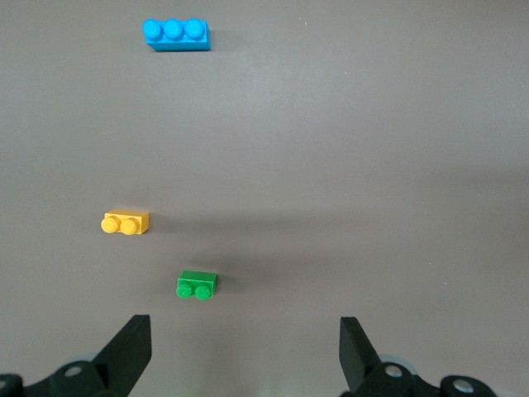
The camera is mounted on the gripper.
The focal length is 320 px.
> For a two-finger grasp, how wide is the green two-stud brick at (199, 284) (centimetres)?
6.6
> I'm curious how long the blue three-stud brick at (171, 35) is. Report lengths in centimetres.
9.4
> Can u tell how long the yellow block at (129, 222) is
Report lengths in centimetres.
7.2
> Estimate depth: the blue three-stud brick at (171, 35). Report lengths in centimetres.
47.4
